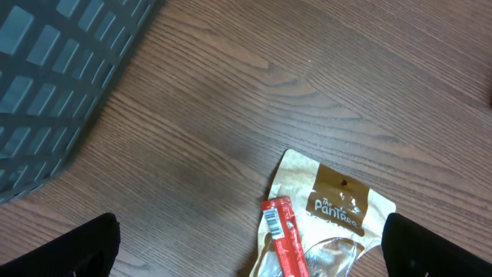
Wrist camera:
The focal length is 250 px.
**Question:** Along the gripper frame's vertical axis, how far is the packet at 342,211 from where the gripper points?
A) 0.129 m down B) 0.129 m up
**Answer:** A

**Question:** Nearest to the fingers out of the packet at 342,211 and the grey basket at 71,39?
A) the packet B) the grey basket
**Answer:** B

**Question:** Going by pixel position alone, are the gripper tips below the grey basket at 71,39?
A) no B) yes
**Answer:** B

